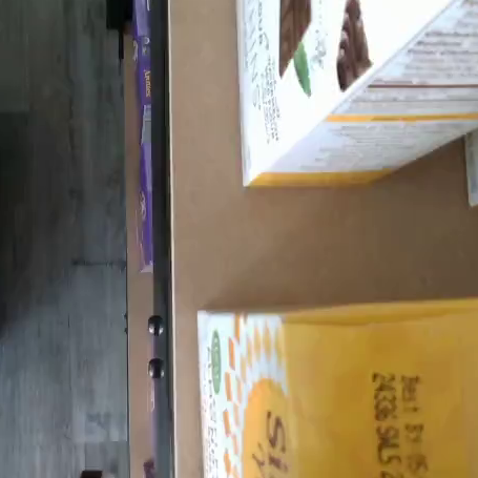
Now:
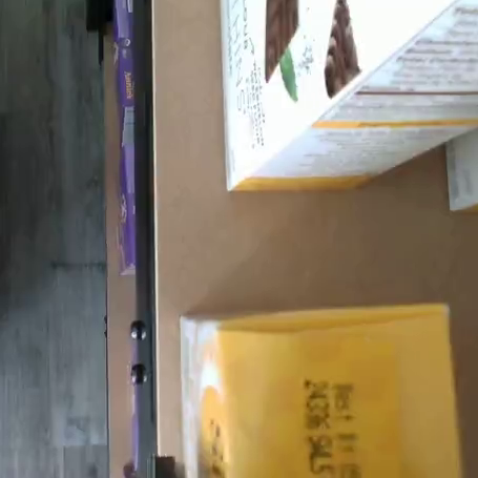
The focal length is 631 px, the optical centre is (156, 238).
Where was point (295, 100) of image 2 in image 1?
[309, 94]
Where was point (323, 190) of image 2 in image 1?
[339, 186]
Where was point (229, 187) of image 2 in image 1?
[245, 183]
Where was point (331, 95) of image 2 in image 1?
[343, 88]
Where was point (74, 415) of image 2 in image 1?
[94, 411]
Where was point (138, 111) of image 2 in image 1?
[154, 109]
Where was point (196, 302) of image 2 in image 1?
[212, 297]
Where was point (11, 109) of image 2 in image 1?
[32, 108]
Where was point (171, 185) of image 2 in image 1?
[187, 181]
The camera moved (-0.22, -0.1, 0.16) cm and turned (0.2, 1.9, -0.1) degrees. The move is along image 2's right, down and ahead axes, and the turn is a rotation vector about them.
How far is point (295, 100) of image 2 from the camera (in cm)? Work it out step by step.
In image 1: (309, 94)
Lens distortion: small
Without the rotation = (309, 94) rotated by (-0.2, -1.9, 0.1) degrees = (287, 98)
Parallax in x = 287 - 295 = -8 px, too small to triangulate
Estimated depth ≈ 17.0 cm
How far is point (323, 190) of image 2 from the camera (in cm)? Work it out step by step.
In image 1: (339, 186)
Lens distortion: small
Without the rotation = (339, 186) rotated by (-0.2, -1.9, 0.1) degrees = (317, 189)
Parallax in x = 317 - 323 = -6 px, too small to triangulate
Estimated depth ≈ 26.4 cm
